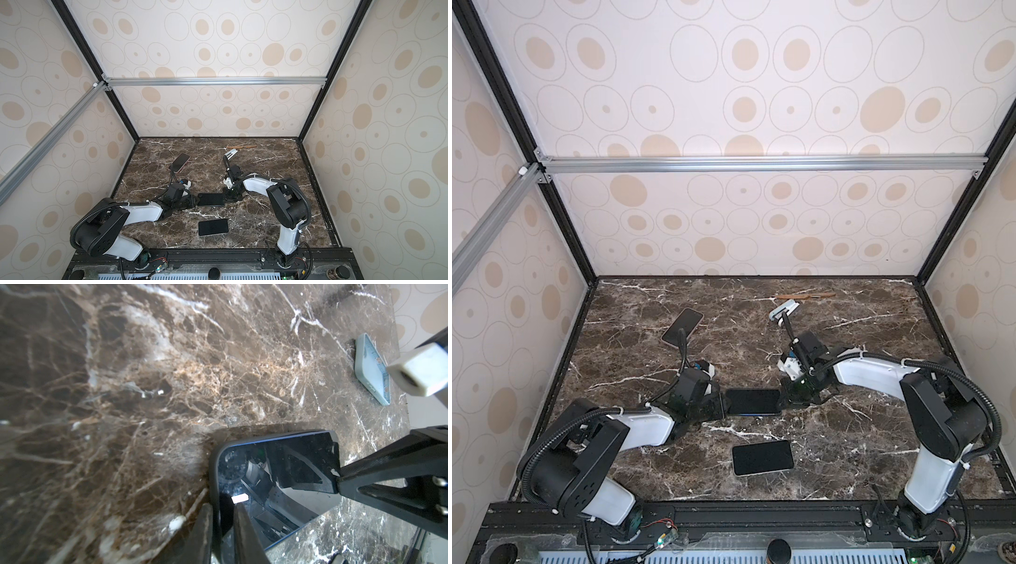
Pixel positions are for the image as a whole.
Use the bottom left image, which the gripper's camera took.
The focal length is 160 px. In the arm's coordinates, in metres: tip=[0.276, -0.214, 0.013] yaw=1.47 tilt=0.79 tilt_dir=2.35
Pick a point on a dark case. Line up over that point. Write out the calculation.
Dark case: pixel (213, 468)
Going straight down, the gripper lands at: (220, 514)
Gap right in the picture ≈ -0.005 m
Gap up in the picture ≈ 0.025 m
Picture right, in the arm's axes = (cos(yaw), sin(yaw)) = (cos(1.47), sin(1.47)) = (0.101, 0.995)
Picture up, in the arm's axes = (-sin(yaw), cos(yaw)) = (-0.995, 0.101)
Move = gap right * picture right + gap up * picture up = -0.005 * (0.101, 0.995) + 0.025 * (-0.995, 0.101) = (-0.025, -0.002) m
Target = tip + move = (0.276, -0.214) + (-0.025, -0.002) = (0.251, -0.216) m
Length of the move = sqrt((-0.025)^2 + (-0.002)^2) = 0.025 m
Lined up before the move (within 0.02 m)? 0.025 >= 0.02, so no
